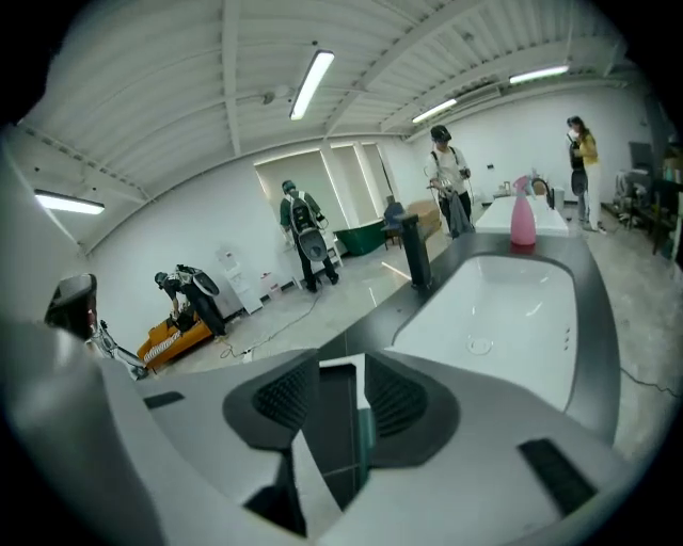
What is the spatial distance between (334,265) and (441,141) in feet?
8.405

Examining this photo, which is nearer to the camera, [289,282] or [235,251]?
[235,251]

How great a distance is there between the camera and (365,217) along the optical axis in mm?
3978

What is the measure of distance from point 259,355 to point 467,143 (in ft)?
19.642

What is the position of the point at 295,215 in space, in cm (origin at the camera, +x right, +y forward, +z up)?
(-62.7, 209.6, 76.4)

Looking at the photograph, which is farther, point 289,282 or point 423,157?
point 423,157

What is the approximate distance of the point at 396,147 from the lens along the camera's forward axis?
388.8cm

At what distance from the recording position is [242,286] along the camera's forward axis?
2.563m

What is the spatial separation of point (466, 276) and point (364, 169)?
4.300 m

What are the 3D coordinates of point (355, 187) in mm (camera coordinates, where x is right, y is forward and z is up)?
(376, 3741, 2115)

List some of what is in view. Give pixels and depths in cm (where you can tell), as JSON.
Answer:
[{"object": "dark counter", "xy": [401, 306], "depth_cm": 35.0}, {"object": "pink spray bottle", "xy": [522, 218]}, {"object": "thin teal strip", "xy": [366, 435]}, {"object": "black tap", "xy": [416, 250], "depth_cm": 34.8}, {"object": "white sink basin", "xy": [512, 309]}]

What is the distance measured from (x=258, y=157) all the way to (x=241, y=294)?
2.665 m

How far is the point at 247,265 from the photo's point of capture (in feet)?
9.189

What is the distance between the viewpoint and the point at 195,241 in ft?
7.670

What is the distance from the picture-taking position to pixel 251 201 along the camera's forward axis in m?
2.674

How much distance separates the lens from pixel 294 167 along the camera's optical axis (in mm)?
2988

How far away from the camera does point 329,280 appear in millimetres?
2727

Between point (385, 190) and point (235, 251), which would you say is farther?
point (385, 190)
